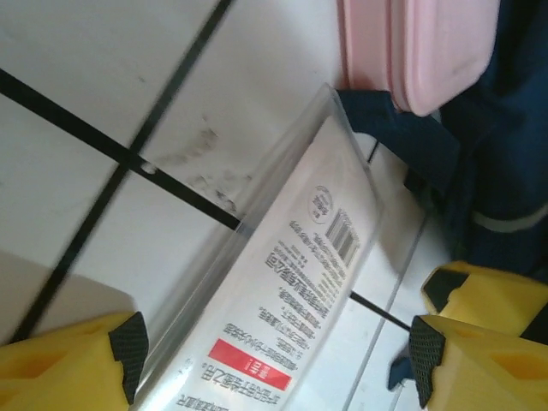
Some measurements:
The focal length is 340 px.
### what depth is point column 170, row 225 at
Use millimetres.
95

### what depth is point column 155, row 339 at
Use millimetres.
100

### what depth is point column 156, row 74 at
Use millimetres.
82

### what depth is point column 521, row 230 at
Use millimetres.
210

### what depth is point column 405, row 332 at
Use millimetres.
260

### what depth is point column 340, row 355 at
Use millimetres.
189

### Compute the depth of point column 499, row 75 in camera coordinates. Use millimetres.
169

